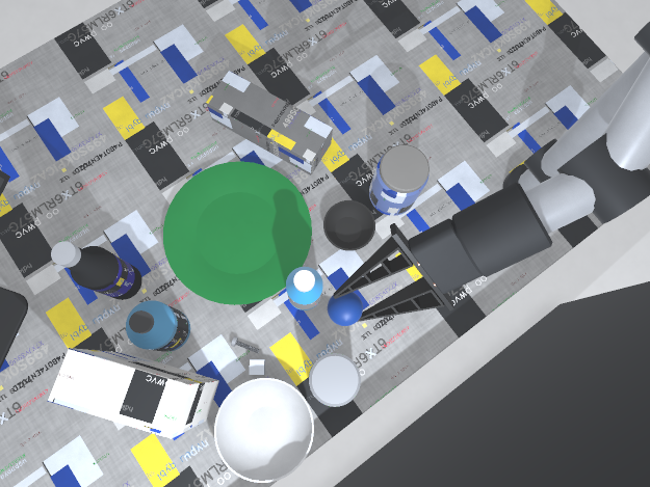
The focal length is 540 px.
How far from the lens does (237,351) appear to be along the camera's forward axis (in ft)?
2.910

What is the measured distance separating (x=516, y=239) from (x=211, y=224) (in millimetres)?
565

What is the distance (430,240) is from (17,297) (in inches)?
27.60

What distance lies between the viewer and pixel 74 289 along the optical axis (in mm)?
901

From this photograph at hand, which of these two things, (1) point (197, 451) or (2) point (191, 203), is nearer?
(1) point (197, 451)

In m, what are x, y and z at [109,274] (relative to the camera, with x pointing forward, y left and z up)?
(0.768, 0.302, -0.044)

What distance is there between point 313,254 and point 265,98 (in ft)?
0.909

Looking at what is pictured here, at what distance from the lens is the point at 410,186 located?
0.819 metres

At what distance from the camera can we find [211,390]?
2.720 ft

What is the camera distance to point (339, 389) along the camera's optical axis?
0.772 metres

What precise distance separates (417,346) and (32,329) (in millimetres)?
624

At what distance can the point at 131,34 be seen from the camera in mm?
1009

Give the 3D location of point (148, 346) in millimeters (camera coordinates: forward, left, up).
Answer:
(771, 248, -145)

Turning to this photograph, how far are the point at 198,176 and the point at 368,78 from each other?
0.361 metres

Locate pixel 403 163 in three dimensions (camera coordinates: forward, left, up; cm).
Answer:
(82.7, -11.9, 12.2)

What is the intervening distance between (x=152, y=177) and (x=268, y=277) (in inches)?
10.76

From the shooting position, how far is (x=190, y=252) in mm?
912

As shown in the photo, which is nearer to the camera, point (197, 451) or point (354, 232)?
point (197, 451)

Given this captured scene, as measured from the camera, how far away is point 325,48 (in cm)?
101.6

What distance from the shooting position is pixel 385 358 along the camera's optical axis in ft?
2.926
